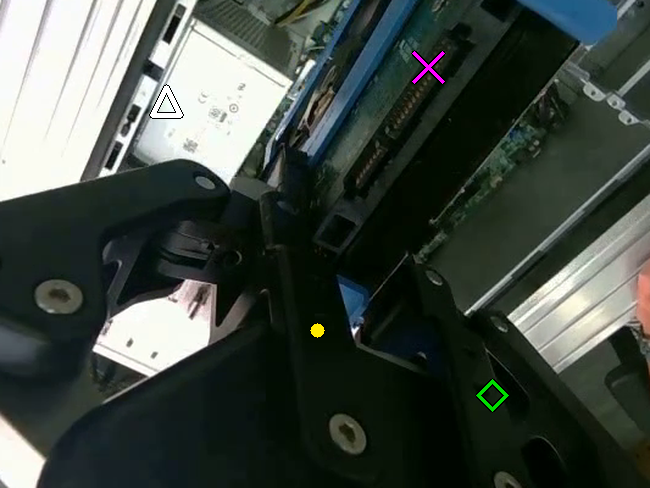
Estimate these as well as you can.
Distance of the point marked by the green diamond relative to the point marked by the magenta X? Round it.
roughly 7 centimetres
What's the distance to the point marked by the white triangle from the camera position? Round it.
roughly 34 centimetres
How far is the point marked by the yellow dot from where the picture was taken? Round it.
roughly 8 centimetres
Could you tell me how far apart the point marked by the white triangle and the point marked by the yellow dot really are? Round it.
roughly 31 centimetres
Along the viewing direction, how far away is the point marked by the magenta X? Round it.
roughly 11 centimetres
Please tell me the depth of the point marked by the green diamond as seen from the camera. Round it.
roughly 9 centimetres
